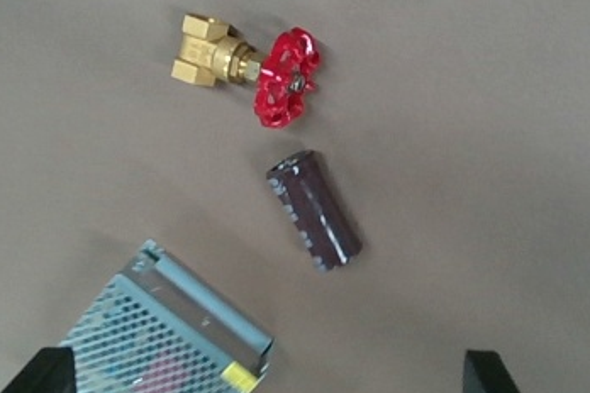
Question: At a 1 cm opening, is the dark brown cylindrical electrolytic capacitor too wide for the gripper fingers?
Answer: yes

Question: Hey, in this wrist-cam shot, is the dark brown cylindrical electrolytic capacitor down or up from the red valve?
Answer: down

